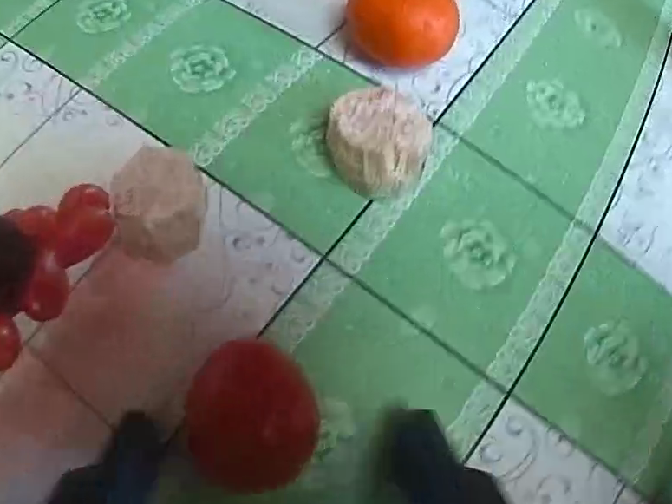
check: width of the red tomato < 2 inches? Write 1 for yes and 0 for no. 1
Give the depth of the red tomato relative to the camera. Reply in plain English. Roughly 4.0 inches.
